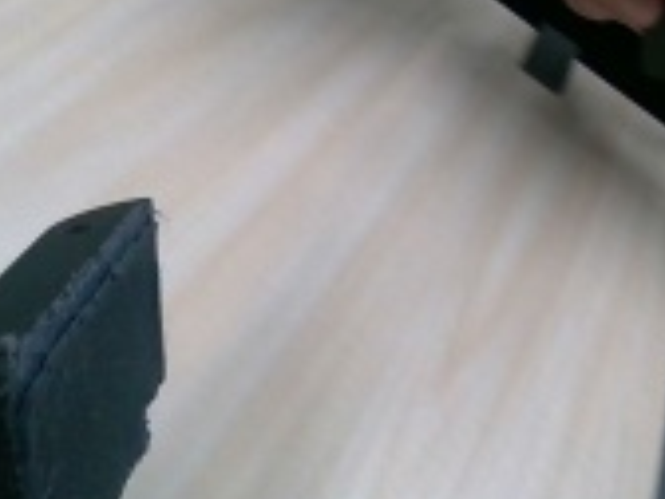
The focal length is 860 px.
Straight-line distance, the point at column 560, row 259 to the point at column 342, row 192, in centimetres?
7.9cm

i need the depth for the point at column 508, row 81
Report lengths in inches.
13.1in

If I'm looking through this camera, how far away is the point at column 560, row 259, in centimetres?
27.8cm

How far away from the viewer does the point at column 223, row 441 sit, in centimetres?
18.6cm

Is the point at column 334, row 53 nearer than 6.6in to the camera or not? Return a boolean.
False

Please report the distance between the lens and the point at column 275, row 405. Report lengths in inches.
7.7in

